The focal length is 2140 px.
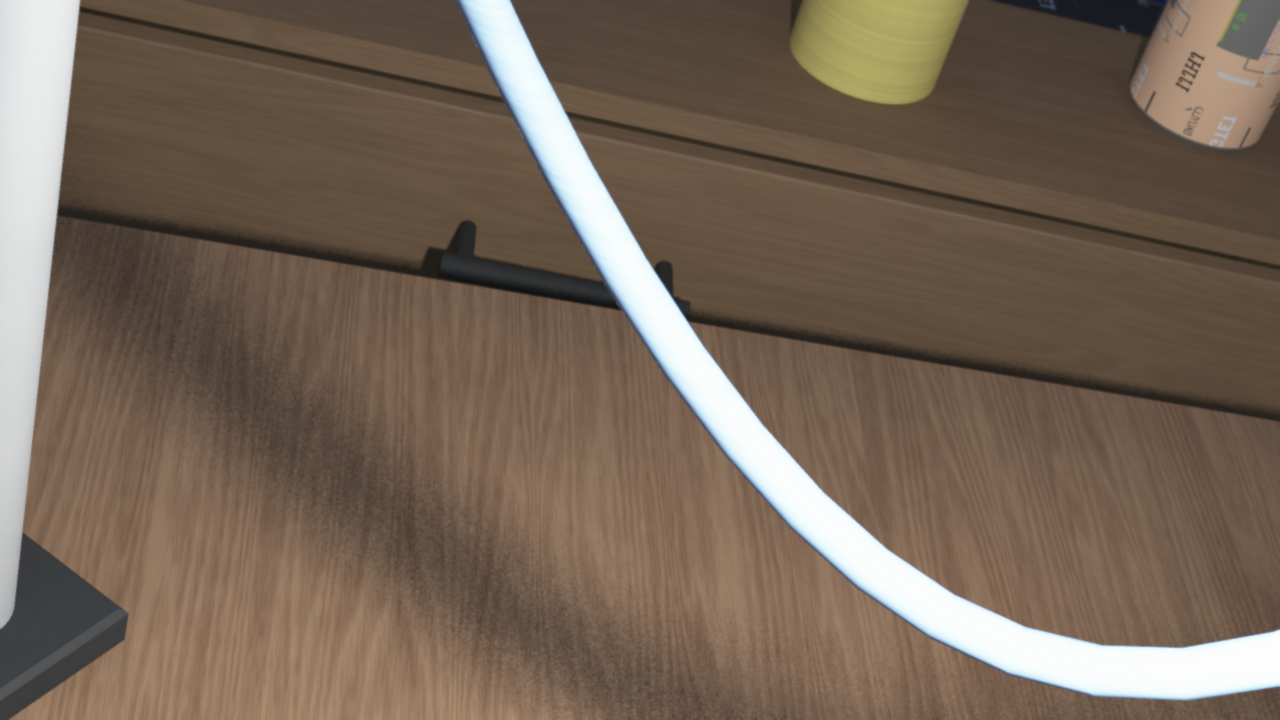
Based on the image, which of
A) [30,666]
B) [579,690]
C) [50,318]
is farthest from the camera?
[50,318]

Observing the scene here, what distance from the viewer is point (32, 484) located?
0.656 metres

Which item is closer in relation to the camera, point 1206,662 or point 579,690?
point 1206,662

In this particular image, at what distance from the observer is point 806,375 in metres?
0.799

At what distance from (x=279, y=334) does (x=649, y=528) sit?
14.6 cm

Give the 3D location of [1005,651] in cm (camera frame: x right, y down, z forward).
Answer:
(6.6, 5.3, 38.9)

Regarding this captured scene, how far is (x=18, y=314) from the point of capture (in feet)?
1.696

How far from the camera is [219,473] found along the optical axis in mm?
680

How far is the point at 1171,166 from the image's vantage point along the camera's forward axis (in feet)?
3.211

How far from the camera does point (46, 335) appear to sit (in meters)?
0.709

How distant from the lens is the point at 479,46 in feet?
1.309

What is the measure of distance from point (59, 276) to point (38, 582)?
159 mm

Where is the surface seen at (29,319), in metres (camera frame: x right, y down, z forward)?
(-0.149, -0.010, 0.521)

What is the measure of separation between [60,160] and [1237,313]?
2.018 feet

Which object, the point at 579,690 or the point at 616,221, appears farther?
the point at 579,690

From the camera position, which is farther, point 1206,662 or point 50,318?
point 50,318

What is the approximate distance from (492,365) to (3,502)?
0.232 m

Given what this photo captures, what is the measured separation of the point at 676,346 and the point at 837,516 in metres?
0.044

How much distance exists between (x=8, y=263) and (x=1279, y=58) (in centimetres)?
64.7

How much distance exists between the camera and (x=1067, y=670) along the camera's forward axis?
0.382 metres

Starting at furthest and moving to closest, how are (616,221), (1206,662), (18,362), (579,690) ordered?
1. (579,690)
2. (18,362)
3. (616,221)
4. (1206,662)

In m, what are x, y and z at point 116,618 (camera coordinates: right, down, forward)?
(-0.148, 0.073, 0.605)

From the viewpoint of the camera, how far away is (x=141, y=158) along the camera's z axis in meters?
0.906
